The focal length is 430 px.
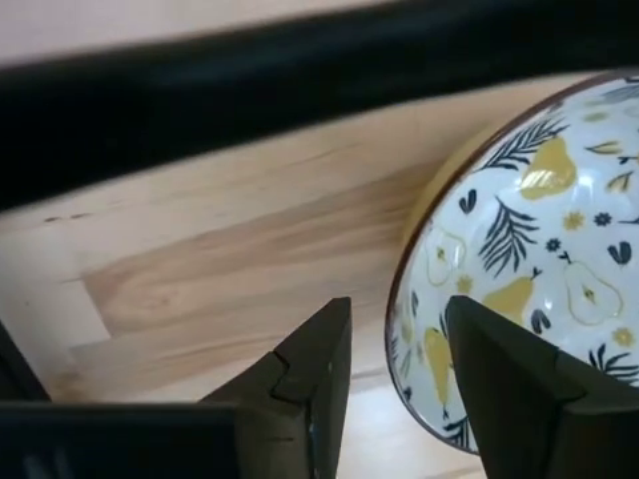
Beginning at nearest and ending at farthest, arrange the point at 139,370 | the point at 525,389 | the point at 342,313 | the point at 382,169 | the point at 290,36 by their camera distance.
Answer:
the point at 525,389 < the point at 342,313 < the point at 290,36 < the point at 382,169 < the point at 139,370

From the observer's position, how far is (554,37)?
0.140m

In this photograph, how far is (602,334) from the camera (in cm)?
15.1

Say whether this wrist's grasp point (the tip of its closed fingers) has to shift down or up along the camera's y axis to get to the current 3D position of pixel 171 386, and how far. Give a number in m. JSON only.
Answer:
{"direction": "down", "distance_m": 0.041}

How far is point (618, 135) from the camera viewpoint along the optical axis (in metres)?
0.129

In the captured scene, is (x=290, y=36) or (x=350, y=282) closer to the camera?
(x=290, y=36)

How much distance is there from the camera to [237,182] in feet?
0.499

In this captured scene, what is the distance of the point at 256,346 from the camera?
0.182 m

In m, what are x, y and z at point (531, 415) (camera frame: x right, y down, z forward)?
(0.033, 0.027, 0.063)

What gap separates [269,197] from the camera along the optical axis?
155 millimetres

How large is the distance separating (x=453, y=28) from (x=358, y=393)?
15.6cm

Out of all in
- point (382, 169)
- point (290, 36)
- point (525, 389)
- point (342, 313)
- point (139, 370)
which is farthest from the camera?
point (139, 370)

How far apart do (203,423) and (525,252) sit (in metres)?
0.148

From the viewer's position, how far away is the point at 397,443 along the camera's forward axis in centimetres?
21.8

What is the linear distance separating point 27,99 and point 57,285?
64 millimetres

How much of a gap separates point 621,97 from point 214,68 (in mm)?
121

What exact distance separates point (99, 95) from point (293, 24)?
62 mm

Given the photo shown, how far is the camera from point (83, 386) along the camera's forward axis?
7.14 inches

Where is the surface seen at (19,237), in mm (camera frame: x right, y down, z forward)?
(-99, -1, 153)

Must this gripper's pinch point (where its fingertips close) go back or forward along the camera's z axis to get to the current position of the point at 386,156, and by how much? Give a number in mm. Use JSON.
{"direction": "forward", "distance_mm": 45}

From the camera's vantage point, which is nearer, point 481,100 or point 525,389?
point 525,389

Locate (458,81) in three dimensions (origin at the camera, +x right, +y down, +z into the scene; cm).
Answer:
(4.8, -5.4, 14.4)

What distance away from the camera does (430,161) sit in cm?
15.5

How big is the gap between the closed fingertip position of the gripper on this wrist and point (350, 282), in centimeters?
6.7

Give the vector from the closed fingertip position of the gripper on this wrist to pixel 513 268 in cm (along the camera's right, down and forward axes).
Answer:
(5.2, -0.9, 4.9)

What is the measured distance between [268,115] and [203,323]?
0.085m
